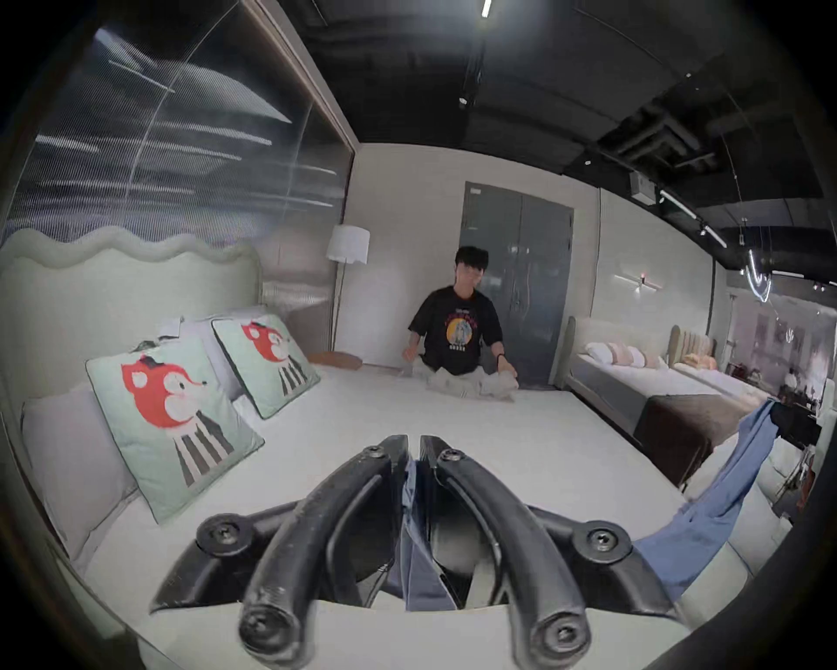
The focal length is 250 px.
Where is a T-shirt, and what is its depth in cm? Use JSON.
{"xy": [451, 322], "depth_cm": 149.2}
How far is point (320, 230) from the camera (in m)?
2.14
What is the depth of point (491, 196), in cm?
256.2
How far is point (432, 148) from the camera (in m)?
2.46
